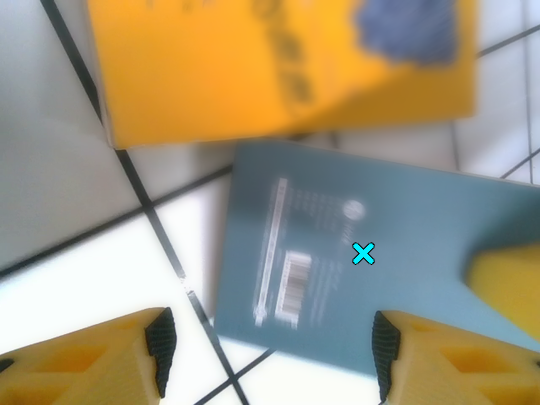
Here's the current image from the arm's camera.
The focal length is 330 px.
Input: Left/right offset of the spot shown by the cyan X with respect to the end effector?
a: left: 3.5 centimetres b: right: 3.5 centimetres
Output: b: right: 3.5 centimetres
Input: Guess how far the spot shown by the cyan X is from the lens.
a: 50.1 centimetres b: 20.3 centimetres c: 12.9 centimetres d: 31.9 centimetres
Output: c: 12.9 centimetres
